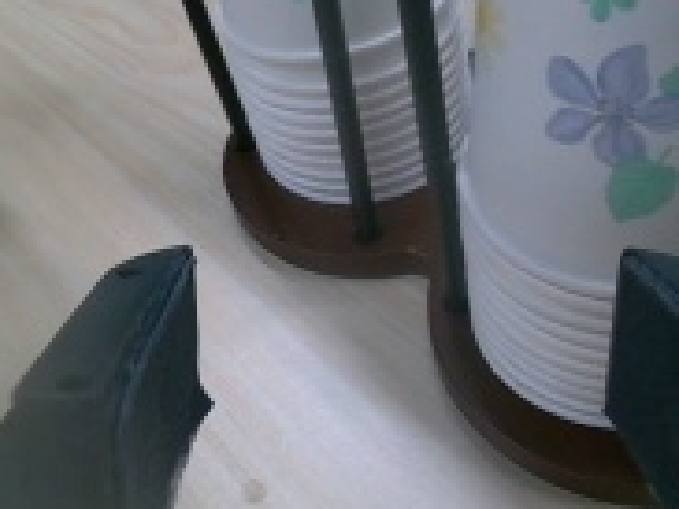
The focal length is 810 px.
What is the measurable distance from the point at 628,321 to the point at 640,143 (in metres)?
0.044

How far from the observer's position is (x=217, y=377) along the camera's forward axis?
232 mm

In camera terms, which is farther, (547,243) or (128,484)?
(547,243)

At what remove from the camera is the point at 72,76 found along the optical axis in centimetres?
35.5

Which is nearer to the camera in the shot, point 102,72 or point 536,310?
point 536,310

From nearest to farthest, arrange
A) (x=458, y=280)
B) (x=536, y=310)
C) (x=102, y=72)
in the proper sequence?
(x=536, y=310)
(x=458, y=280)
(x=102, y=72)

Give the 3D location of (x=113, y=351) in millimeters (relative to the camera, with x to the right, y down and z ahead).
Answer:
(-21, 9, 75)

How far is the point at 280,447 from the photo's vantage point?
0.214 meters

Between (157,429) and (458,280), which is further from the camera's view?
(458,280)

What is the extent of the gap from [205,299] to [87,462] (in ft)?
0.608

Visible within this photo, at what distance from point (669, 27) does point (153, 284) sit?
0.269 ft

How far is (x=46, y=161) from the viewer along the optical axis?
31.7cm

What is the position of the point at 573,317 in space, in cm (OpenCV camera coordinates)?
(4.7, 1.3, 16.2)

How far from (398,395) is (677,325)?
0.137 metres

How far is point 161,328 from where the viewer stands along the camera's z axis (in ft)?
0.273

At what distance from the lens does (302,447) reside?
0.212 m

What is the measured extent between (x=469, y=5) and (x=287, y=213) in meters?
0.139

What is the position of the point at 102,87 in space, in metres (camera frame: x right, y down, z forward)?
(-0.102, -0.071, 0.344)

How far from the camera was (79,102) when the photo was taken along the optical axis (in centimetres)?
34.0

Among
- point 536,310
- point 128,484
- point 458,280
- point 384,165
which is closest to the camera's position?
point 128,484

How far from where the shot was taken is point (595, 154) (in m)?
0.134

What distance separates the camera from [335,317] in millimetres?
238

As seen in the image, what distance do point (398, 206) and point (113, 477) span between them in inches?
7.24
